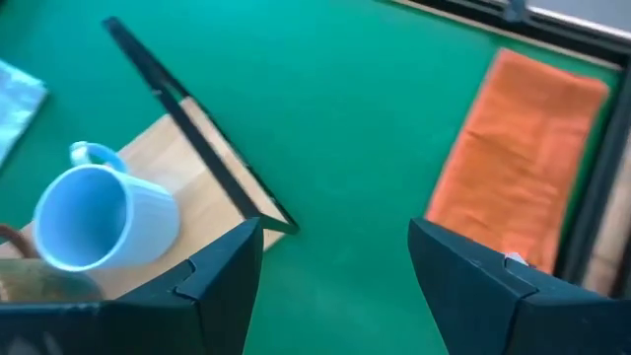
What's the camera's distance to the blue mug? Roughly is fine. Approximately 32 cm.
